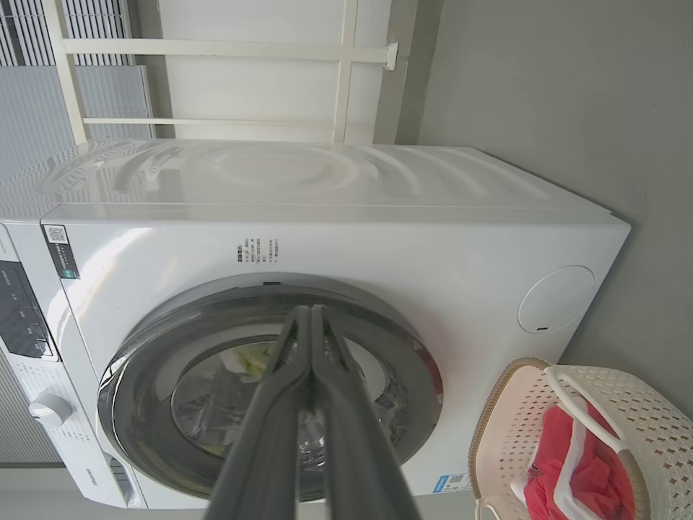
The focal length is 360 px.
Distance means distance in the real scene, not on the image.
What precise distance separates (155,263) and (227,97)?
0.83m

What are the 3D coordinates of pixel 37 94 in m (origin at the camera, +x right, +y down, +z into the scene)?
(-0.863, -0.469, 0.862)

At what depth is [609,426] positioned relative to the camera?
1.194 feet

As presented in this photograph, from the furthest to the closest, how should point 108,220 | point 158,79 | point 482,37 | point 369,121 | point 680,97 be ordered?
point 369,121 → point 158,79 → point 482,37 → point 680,97 → point 108,220

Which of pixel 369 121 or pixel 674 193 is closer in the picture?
pixel 674 193

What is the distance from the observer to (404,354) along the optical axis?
0.44 metres

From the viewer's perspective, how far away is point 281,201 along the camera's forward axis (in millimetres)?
399

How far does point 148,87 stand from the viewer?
0.95 meters

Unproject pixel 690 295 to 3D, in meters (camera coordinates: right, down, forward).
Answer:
(0.372, 0.039, 0.416)

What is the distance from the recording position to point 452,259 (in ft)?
1.40

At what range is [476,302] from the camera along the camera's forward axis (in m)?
0.47

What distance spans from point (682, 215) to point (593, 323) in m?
0.17

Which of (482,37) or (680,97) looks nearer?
(680,97)

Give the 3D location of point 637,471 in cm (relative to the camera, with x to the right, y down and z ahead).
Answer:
(23.5, 17.1, 30.4)

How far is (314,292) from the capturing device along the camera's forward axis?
371mm

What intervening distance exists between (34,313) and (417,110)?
3.331 ft

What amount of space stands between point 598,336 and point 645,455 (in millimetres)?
226

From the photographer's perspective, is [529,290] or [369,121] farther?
[369,121]

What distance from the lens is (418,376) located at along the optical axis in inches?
18.38

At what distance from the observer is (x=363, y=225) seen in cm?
38.1

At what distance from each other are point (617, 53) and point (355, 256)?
0.45 meters

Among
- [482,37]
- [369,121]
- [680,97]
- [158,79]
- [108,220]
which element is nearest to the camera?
[108,220]

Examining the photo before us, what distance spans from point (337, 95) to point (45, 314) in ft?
3.06
